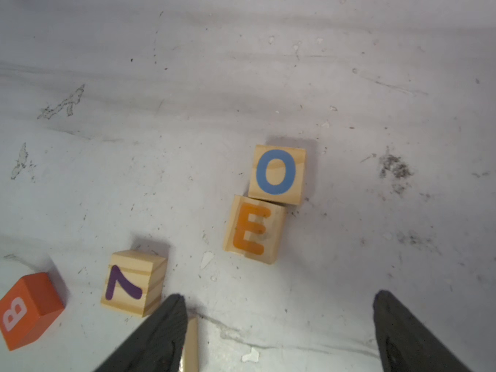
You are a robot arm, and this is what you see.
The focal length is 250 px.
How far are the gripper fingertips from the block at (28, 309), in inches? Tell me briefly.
6.7 in away.
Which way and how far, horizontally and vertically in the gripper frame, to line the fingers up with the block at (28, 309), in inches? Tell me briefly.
It's 6.1 in left and 2.2 in down.
